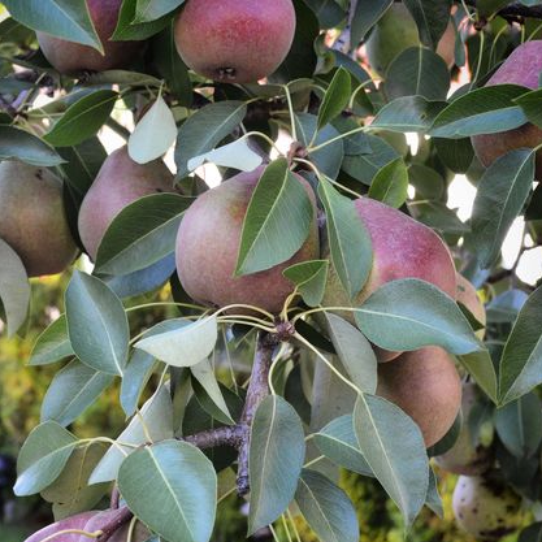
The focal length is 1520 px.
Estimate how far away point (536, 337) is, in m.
0.756
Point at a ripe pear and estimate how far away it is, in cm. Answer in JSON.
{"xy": [222, 248], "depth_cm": 74.7}
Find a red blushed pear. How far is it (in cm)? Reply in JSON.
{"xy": [397, 256], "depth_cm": 75.2}
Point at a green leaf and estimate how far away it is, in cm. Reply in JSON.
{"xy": [273, 460], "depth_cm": 71.1}
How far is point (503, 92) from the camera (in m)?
0.771
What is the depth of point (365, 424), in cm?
71.1
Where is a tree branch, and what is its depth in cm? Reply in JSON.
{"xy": [254, 403], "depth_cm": 75.1}
